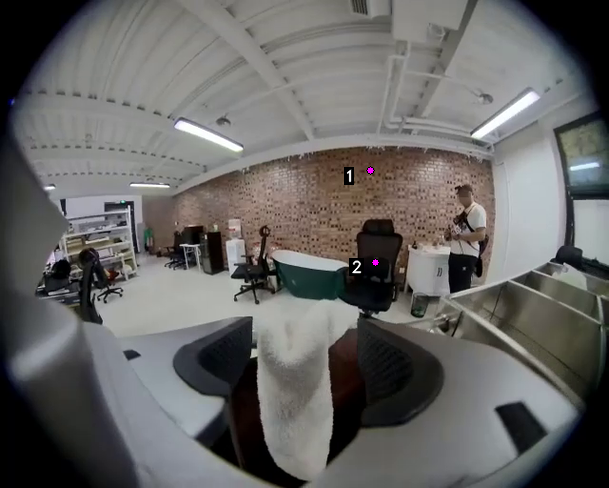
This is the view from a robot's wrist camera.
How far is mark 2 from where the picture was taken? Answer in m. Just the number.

1.54

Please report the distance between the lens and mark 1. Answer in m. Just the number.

2.11

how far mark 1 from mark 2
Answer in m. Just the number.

1.57

